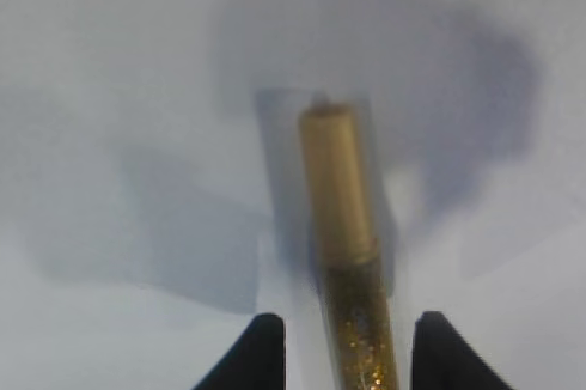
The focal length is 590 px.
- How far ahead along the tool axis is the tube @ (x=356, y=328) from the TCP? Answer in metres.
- 0.008 metres
